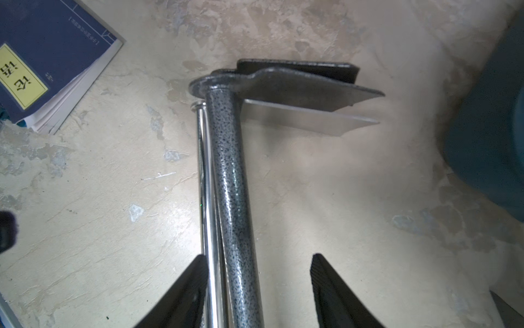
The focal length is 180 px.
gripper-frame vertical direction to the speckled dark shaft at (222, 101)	up
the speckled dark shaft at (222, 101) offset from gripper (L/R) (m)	left 0.027
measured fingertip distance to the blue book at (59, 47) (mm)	312
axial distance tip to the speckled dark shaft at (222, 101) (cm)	7.1
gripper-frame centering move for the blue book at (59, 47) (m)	left 0.233, up 0.104
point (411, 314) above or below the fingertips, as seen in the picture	below
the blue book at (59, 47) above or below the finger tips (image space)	above
